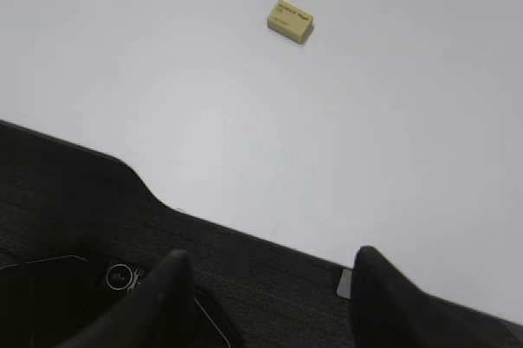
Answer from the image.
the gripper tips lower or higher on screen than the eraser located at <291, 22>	lower
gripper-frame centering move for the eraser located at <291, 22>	right by 0.7 in, up by 2.2 in
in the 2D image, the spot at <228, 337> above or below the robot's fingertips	below
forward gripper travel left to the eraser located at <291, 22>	10.4 in
